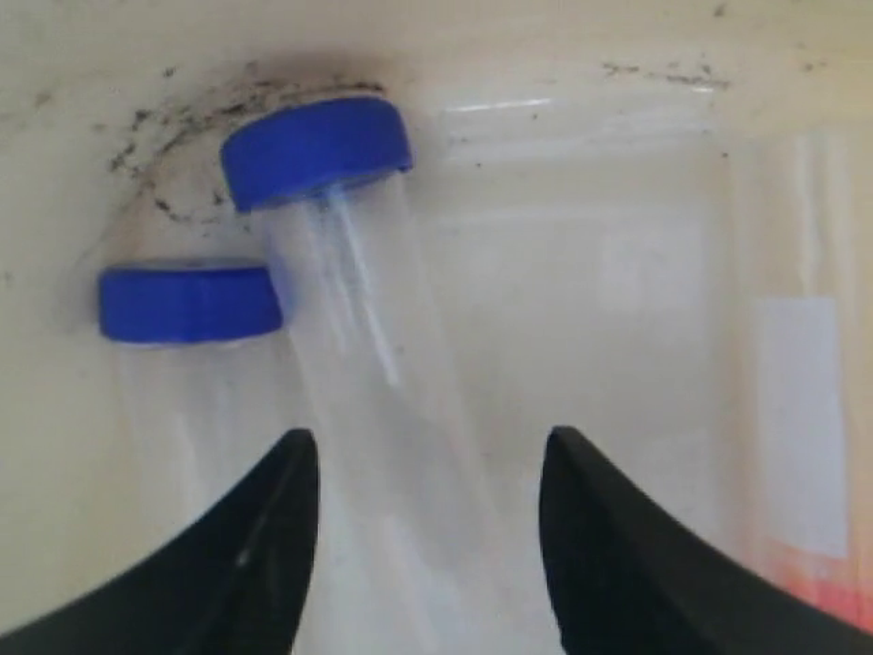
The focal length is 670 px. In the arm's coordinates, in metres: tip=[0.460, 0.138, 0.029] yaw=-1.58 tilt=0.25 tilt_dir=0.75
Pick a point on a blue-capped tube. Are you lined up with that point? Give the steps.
Blue-capped tube: at (358, 328)
Spot straight below the gripper: (455, 411)
Offset right in the picture ≈ -0.022 m
Offset up in the picture ≈ 0.018 m
Picture right, in the arm's axes = (cos(yaw), sin(yaw)) = (cos(-1.58), sin(-1.58)) = (-0.009, -1.000)
Picture up, in the arm's axes = (-sin(yaw), cos(yaw)) = (1.000, -0.009)
Move = offset right × picture right + offset up × picture up = -0.022 × (-0.009, -1.000) + 0.018 × (1.000, -0.009) = (0.018, 0.022) m
Goal = tip + move = (0.460, 0.138) + (0.018, 0.022) = (0.478, 0.160) m
Distance to move = √(0.018² + 0.022²) = 0.028 m
Lined up (within 0.02 m)? 0.028 ≥ 0.02, so no
